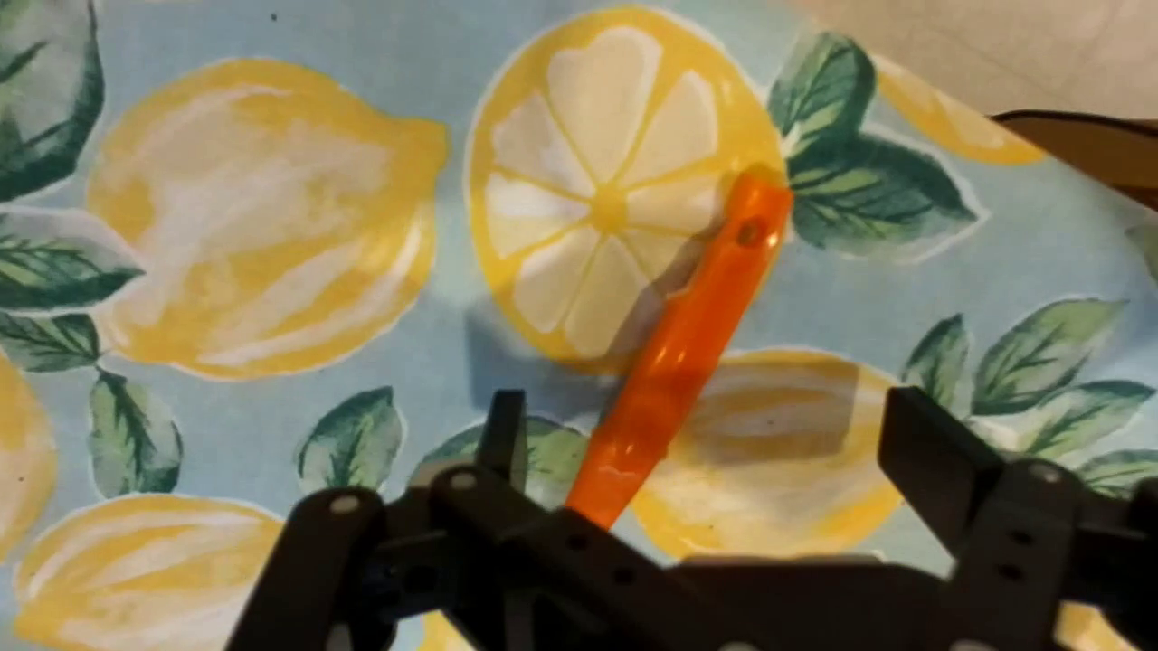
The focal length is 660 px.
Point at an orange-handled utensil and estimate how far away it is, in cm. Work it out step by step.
Pixel: (673, 369)
Opposite edges: (653, 331), (716, 367)
Span in pixels = √((716 - 653)² + (367 - 331)²) = 73 px
Actual span ≈ 1.8 cm
Depth = focal length · actual span / span in pixels = 660 · 1.8 / 73 = 16.3 cm
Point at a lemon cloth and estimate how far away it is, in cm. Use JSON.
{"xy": [359, 215], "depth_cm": 15.0}
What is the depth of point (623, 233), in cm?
15.5
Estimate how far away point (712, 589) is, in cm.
8.9
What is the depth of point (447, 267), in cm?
15.6
